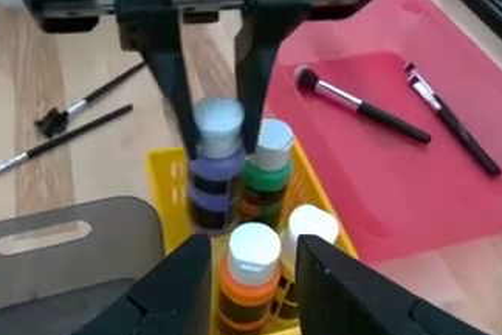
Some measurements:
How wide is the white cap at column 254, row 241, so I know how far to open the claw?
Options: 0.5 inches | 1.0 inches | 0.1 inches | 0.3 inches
1.0 inches
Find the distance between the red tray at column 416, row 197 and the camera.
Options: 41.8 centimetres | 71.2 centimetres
41.8 centimetres
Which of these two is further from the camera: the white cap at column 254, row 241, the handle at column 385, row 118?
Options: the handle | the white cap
the handle
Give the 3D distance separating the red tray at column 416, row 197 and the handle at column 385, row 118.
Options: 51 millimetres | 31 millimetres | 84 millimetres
84 millimetres
